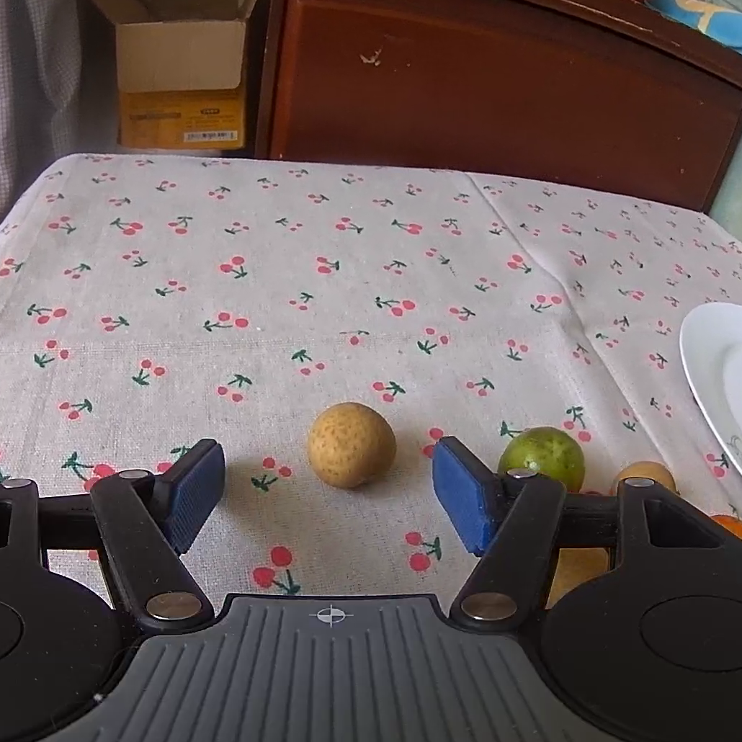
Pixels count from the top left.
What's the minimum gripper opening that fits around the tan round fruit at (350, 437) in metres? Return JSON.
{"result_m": 0.027}
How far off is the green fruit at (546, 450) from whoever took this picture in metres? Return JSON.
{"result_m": 0.153}
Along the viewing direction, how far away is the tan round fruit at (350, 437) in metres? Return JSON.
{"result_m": 0.155}
